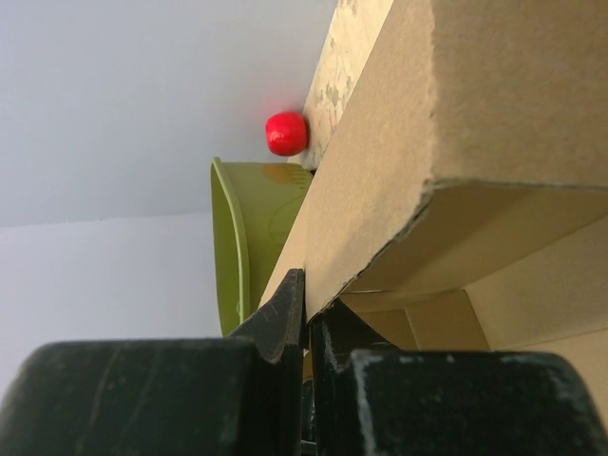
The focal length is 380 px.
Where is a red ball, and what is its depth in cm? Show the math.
Location: (286, 127)
Edges: (286, 112), (286, 156)
Size in pixels = 156 − 112 = 44 px
Physical size ≈ 7.2 cm
Distance = focal length × physical size ÷ size in pixels = 380 × 7.2 ÷ 44 = 62.2 cm
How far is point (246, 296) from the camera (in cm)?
45.6
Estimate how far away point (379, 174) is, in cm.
7.2
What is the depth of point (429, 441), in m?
0.029
